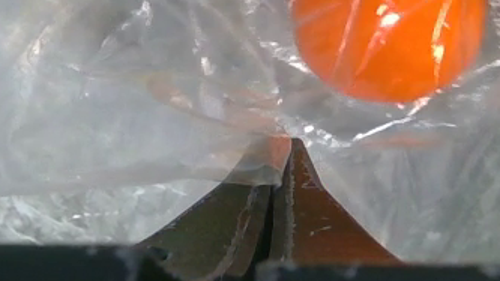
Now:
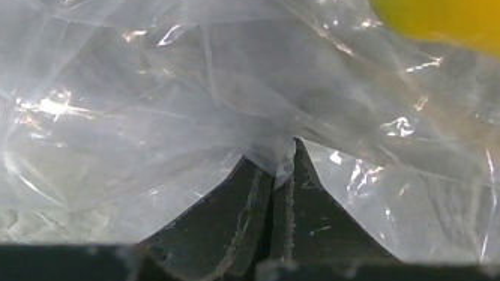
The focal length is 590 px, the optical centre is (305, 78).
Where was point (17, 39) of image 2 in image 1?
out of view
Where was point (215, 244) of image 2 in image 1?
on the gripper
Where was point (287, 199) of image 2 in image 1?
on the gripper
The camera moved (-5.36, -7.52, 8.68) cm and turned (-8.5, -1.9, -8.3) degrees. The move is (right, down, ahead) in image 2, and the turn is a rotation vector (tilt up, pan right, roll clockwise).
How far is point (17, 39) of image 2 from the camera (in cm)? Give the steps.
Same point in image 1: out of view, so can't triangulate
Depth by eye ≈ 13.9 cm
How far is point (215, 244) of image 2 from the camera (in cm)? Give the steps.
Same point in image 1: it moves with the camera, so can't triangulate
Depth by eye ≈ 8.1 cm
